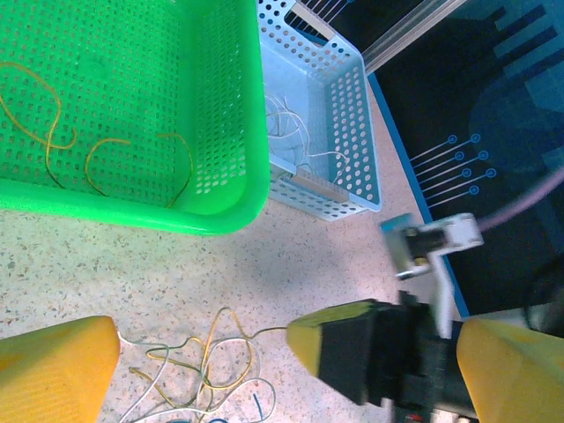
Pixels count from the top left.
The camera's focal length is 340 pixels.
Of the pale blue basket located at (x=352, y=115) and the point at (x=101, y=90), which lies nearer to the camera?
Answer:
The closer one is the point at (x=101, y=90).
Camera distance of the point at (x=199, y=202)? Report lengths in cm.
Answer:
About 33.1 cm from the camera.
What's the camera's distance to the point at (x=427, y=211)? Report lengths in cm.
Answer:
About 71.7 cm from the camera.
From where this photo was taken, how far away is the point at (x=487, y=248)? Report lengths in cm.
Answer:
It's about 64.9 cm away.
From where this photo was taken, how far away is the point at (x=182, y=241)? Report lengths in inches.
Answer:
Close to 13.1 in.
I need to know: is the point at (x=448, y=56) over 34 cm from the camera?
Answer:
Yes.
